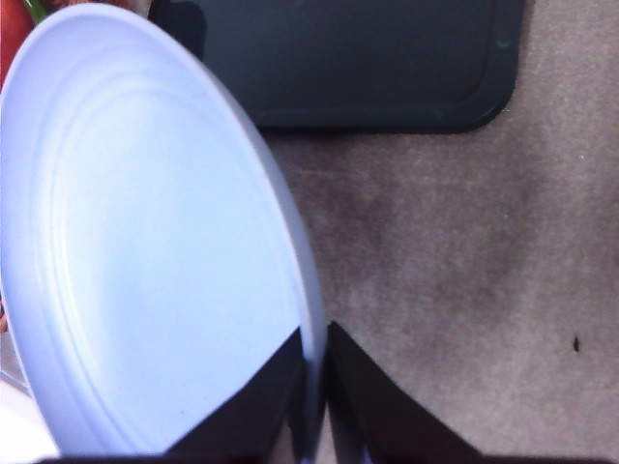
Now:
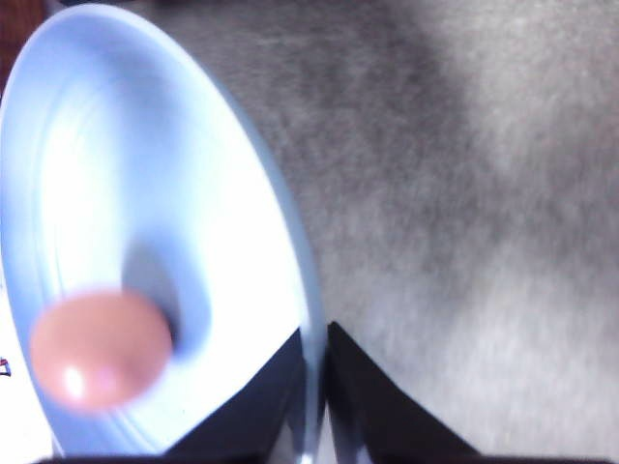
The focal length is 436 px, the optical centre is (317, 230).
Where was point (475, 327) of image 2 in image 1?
[437, 376]
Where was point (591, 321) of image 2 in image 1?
[512, 369]
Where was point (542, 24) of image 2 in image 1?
[481, 186]
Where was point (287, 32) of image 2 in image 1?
[321, 168]
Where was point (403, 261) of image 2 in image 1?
[388, 327]
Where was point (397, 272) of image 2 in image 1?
[383, 335]
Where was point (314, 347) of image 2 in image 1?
moved
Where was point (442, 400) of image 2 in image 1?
hidden
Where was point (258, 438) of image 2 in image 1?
on the gripper
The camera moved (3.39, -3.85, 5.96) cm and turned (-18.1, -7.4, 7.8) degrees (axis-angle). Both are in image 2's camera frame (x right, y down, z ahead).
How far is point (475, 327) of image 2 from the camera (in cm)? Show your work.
Match in image 1: (437, 376)
Lens distortion: small
Without the rotation = (437, 376) rotated by (18.1, 7.4, -7.8) degrees = (503, 215)
Parallax in y = 215 - 327 = -112 px
Pixels from centre = 215 - 230 = -15 px
Depth = (focal length * move down - pixels from centre * move ahead) / parallax = (436 * (-3.85) - (-15) * 5.96) / (-112) = (-1678.6 - (-89.4)) / (-112) = -1589.2 / (-112) = 14.2 cm
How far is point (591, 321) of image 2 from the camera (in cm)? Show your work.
Match in image 1: (512, 369)
Lens distortion: small
Without the rotation = (512, 369) rotated by (18.1, 7.4, -7.8) degrees = (583, 200)
Parallax in y = 200 - 321 = -121 px
Pixels from centre = 200 - 230 = -30 px
Depth = (focal length * move down - pixels from centre * move ahead) / parallax = (436 * (-3.85) - (-30) * 5.96) / (-121) = (-1678.6 - (-178.8)) / (-121) = -1499.8 / (-121) = 12.4 cm
